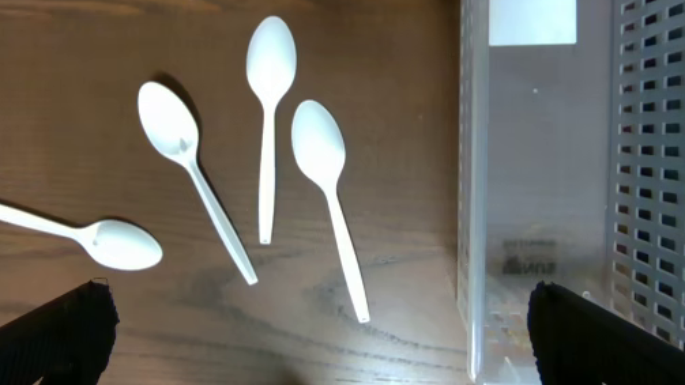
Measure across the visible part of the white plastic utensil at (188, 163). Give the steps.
Actual span ~ 16.7 cm
Edge pixels: (148, 83), (249, 284)
Apparent span = sqrt((249 - 148)**2 + (284 - 83)**2) = 225 px
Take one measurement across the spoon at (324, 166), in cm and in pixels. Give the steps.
Actual span ~ 14.0 cm
Edge pixels: (303, 102), (363, 281)
Apparent span = sqrt((363 - 303)**2 + (281 - 102)**2) = 189 px
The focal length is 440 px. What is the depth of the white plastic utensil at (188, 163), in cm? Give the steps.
Depth = focal length * actual span / apparent span = 440 * 16.7 / 225 = 32.7 cm
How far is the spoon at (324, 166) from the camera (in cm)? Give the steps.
Depth = focal length * actual span / apparent span = 440 * 14.0 / 189 = 32.6 cm
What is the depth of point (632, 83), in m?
0.291
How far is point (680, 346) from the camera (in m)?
0.241
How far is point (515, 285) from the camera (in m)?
0.316
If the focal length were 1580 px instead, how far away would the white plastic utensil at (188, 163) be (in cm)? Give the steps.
Depth = focal length * actual span / apparent span = 1580 * 16.7 / 225 = 117.3 cm
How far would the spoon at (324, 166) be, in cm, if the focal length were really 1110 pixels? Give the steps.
Depth = focal length * actual span / apparent span = 1110 * 14.0 / 189 = 82.2 cm
